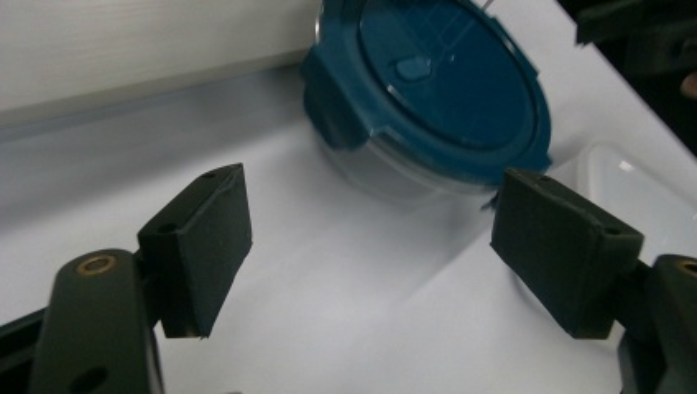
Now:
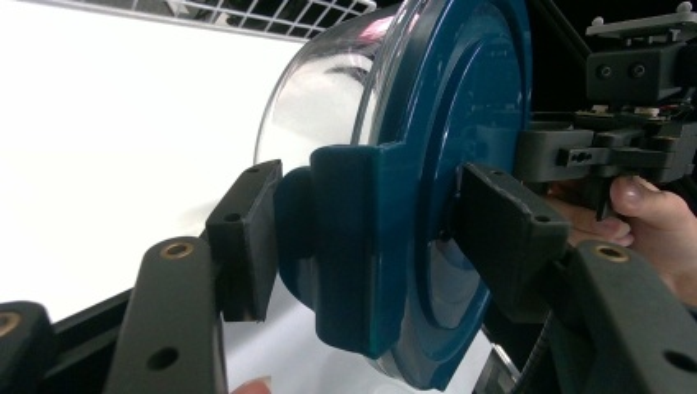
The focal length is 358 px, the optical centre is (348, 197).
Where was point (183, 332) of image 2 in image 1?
on the gripper
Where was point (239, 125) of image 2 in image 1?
out of view
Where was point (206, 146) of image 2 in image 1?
out of view
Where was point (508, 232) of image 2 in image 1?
on the gripper
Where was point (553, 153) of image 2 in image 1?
moved
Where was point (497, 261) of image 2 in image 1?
on the gripper
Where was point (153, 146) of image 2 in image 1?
out of view
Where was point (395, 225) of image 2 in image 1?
moved
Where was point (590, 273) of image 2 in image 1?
on the gripper
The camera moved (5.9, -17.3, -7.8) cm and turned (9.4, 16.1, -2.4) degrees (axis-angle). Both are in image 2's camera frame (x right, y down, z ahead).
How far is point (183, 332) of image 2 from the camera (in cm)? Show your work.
Match in image 1: it moves with the camera, so can't triangulate
Depth ~ 5.4 cm
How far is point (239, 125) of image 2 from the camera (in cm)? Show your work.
Match in image 1: out of view, so can't triangulate
Depth ~ 47.1 cm
